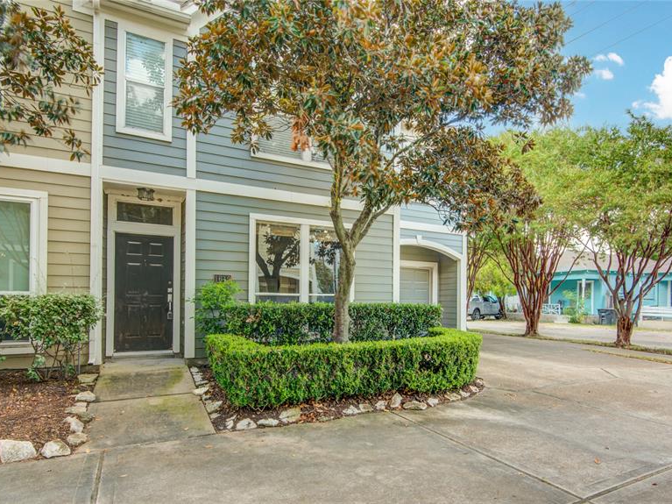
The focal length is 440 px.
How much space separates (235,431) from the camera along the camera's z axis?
4.37 meters

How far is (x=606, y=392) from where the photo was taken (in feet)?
19.7

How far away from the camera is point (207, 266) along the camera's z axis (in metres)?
7.07

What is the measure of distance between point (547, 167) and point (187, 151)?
32.6 ft

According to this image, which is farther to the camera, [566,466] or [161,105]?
[161,105]

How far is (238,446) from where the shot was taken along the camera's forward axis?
3968 mm

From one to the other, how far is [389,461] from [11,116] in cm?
441

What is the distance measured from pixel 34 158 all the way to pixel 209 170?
7.43 feet

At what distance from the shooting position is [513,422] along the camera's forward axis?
15.1ft

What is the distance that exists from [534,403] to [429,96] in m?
3.91

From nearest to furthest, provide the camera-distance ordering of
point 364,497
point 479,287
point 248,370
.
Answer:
1. point 364,497
2. point 248,370
3. point 479,287

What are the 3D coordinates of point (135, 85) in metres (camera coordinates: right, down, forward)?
(-3.00, -2.50, 6.78)

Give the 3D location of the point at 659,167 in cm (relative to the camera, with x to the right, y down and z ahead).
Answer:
(727, -189, 956)

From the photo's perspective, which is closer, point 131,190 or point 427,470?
point 427,470

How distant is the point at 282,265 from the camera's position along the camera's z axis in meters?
7.71

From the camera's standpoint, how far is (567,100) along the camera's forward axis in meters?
5.82

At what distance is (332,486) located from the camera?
10.4 feet

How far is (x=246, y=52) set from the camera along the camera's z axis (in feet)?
15.6

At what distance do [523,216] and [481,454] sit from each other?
12.3 feet

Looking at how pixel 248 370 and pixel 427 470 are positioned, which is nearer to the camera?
pixel 427 470

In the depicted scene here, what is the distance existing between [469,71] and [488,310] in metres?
22.3

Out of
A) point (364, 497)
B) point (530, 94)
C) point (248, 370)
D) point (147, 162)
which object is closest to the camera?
point (364, 497)

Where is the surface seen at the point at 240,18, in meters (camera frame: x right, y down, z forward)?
(-0.99, -2.44, 4.67)
